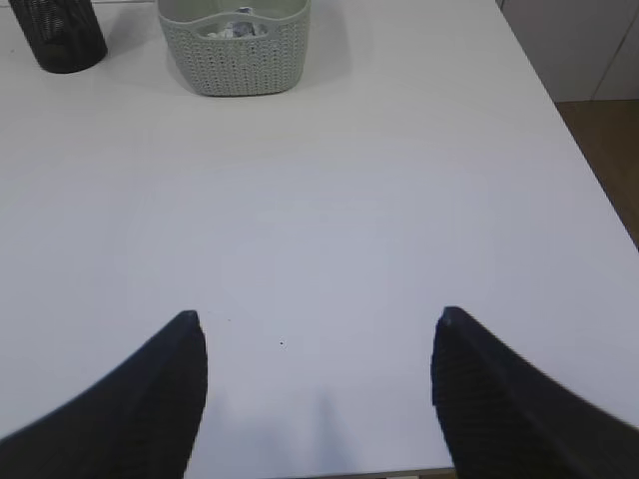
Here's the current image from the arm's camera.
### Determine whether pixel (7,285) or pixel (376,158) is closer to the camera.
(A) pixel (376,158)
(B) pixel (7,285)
(B)

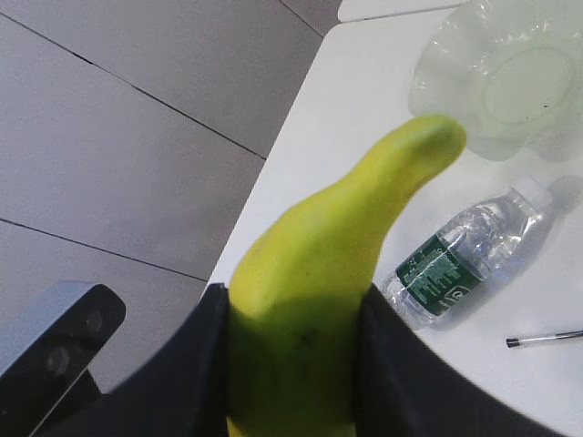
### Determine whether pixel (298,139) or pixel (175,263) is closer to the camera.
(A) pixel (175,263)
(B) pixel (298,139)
(B)

